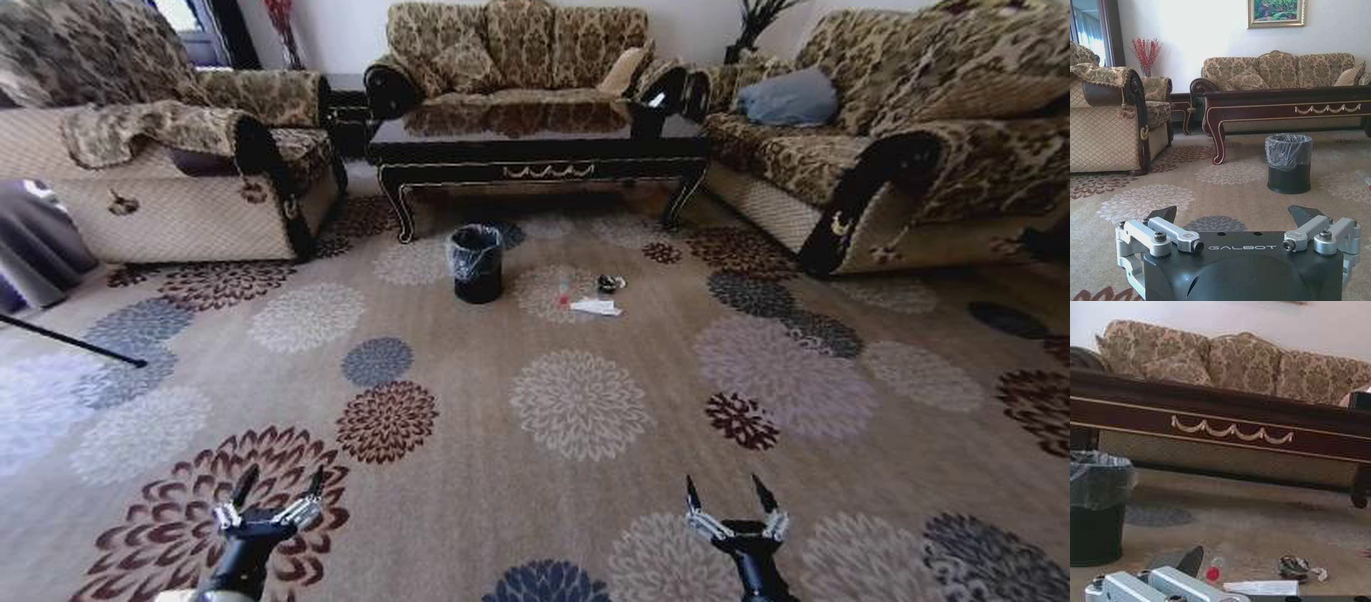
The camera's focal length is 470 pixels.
closer: the small black tissue box at (1365, 399) or the spot at pixel (1199, 364):
the small black tissue box at (1365, 399)
camera range to the spot at pixel (1359, 417):
1.7 m
closest between the spot at pixel (1163, 495) and the spot at pixel (1299, 443):
the spot at pixel (1299, 443)
3D dist the spot at pixel (1359, 417) to the small black tissue box at (1365, 399):
0.2 m
the spot at pixel (1078, 485) distance from lens:
1.2 m
closest between the spot at pixel (1263, 400) and the spot at pixel (1258, 473):
the spot at pixel (1263, 400)
est. distance the spot at pixel (1163, 495) to the spot at pixel (1199, 364):
1.5 m
